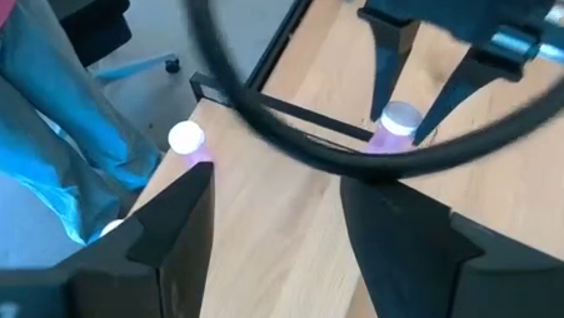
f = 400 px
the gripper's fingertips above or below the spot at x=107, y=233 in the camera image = above
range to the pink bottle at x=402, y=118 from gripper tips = 17.8 centimeters
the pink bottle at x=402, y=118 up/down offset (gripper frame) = down by 4.2 centimeters
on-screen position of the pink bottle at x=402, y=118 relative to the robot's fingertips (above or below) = above
